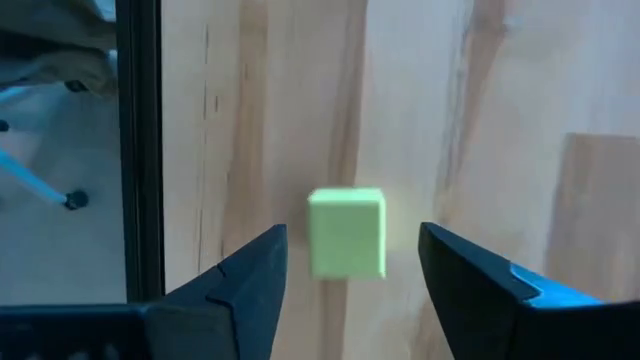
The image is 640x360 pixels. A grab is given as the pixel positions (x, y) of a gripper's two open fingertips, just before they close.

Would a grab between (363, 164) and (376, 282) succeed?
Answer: Yes

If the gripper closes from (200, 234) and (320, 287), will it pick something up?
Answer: No

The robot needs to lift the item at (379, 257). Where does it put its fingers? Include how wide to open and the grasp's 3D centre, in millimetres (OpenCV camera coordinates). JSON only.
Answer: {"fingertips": [[289, 226], [407, 226]], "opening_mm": 52, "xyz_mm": [10, 20, 143]}

